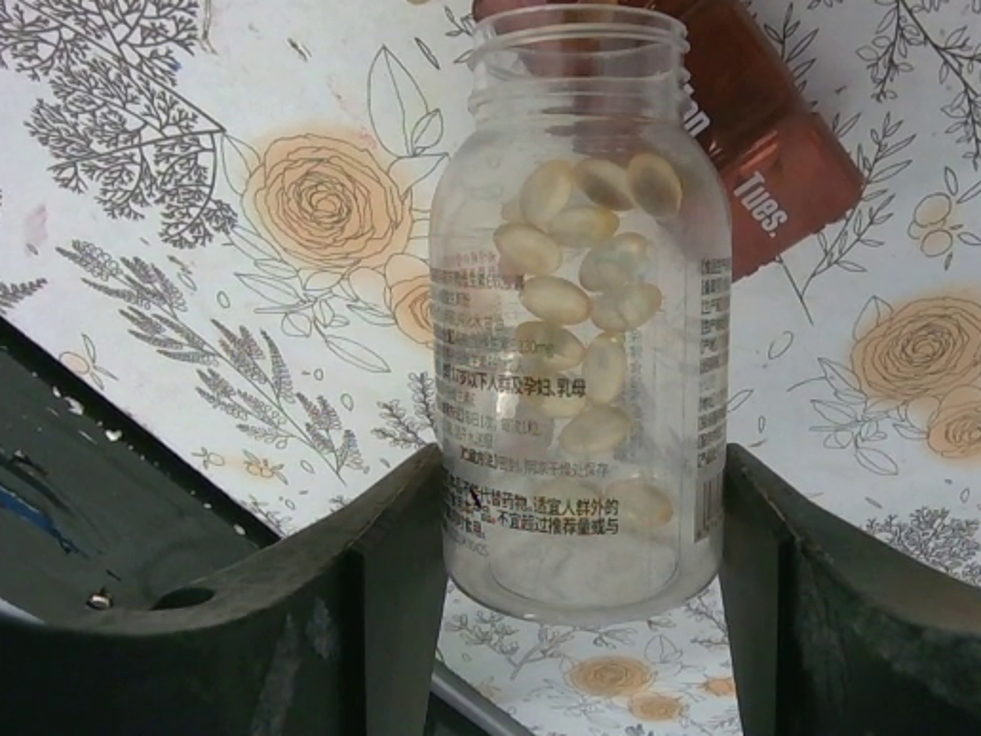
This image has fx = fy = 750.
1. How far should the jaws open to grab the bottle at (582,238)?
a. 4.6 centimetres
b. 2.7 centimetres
a. 4.6 centimetres
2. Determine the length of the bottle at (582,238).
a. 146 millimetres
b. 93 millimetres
b. 93 millimetres
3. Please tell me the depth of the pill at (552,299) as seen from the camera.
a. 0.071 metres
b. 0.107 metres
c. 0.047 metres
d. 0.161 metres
b. 0.107 metres
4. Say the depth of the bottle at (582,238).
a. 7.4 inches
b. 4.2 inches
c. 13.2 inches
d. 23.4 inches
b. 4.2 inches
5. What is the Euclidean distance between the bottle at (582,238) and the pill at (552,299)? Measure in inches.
0.4 inches
